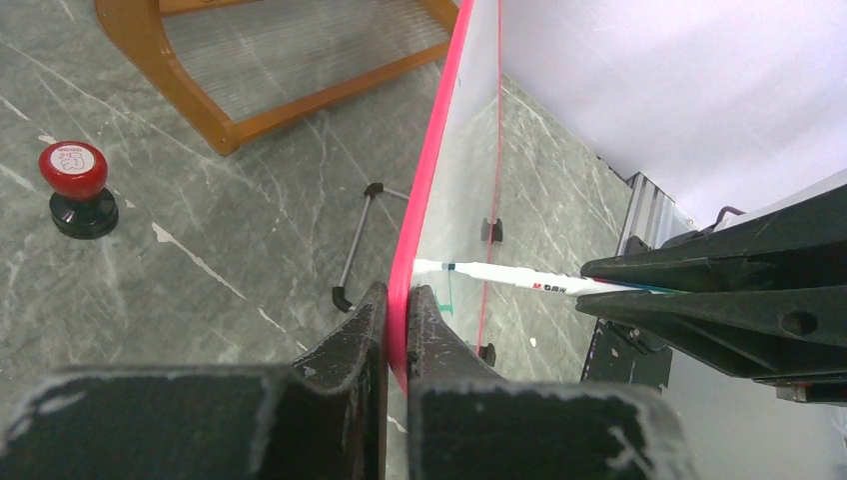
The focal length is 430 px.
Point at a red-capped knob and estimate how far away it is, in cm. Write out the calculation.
Position in the image: (72, 162)
Opposite edges: (73, 141), (73, 199)
Size in pixels = 199 − 141 = 58 px
Physical size ≈ 3.9 cm
Distance = focal length × physical size / size in pixels = 430 × 3.9 / 58 = 28.9 cm
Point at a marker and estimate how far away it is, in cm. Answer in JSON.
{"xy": [559, 284], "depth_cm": 19.5}
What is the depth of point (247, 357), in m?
0.344
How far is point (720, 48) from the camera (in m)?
0.636
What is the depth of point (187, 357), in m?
0.324
